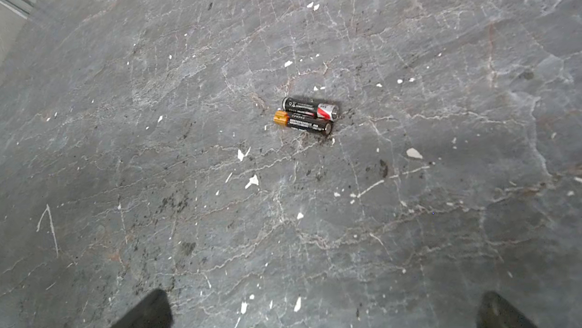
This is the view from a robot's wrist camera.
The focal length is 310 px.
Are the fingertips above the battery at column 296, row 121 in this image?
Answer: No.
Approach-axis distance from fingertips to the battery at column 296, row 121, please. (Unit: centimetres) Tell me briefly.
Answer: 13.0 centimetres forward.
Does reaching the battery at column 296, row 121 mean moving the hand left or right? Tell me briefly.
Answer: Looks like left.
